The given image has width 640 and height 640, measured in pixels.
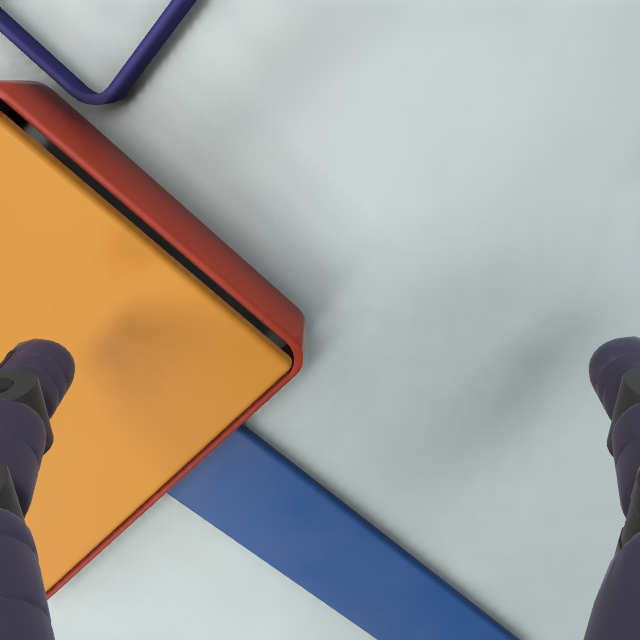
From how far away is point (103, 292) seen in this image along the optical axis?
165 mm

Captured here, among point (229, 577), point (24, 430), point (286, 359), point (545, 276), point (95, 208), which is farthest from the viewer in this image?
point (229, 577)

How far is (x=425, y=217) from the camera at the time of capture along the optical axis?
188mm

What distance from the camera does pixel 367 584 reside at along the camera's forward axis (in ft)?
0.836

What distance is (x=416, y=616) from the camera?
26.3cm

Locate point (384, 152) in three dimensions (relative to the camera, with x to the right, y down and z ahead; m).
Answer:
(0.022, -0.057, 0.179)

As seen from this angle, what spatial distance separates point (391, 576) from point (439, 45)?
225 mm

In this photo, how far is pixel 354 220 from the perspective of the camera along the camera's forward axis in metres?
0.189

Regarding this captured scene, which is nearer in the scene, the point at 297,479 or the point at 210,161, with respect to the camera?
the point at 210,161

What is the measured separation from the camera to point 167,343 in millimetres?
172

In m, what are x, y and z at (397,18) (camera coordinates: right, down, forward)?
(0.024, -0.093, 0.163)

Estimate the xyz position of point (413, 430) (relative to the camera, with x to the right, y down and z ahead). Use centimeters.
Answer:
(4.0, 4.7, 22.5)

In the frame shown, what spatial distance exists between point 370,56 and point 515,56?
0.149 ft

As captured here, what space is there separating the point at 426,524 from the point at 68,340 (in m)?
0.175

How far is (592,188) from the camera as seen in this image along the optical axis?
183mm

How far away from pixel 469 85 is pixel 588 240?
0.070 m

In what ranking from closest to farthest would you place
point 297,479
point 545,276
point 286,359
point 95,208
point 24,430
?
point 24,430
point 95,208
point 286,359
point 545,276
point 297,479

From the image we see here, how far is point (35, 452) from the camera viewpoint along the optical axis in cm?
10.3

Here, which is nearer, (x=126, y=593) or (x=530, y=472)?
(x=530, y=472)

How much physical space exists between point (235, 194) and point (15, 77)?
0.079 meters

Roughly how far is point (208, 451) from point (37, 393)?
3.60 inches

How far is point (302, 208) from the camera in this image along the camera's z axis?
0.616ft

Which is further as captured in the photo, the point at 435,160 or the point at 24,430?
the point at 435,160
